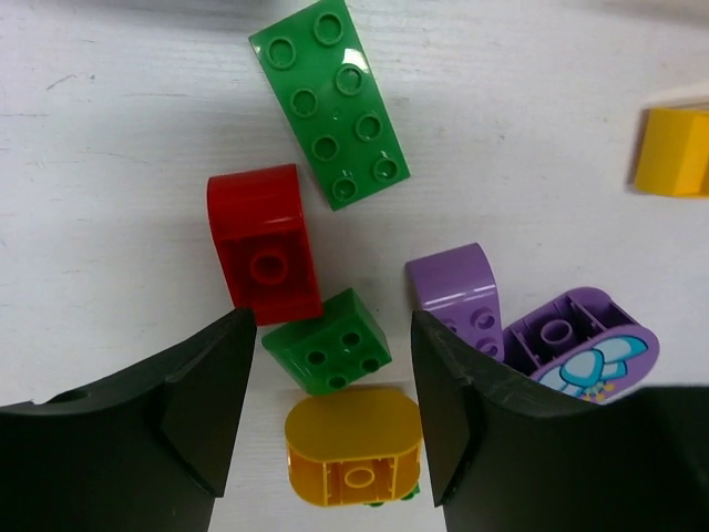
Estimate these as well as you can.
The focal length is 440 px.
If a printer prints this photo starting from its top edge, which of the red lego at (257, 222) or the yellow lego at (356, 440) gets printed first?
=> The red lego
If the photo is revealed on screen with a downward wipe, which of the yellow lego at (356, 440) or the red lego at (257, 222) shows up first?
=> The red lego
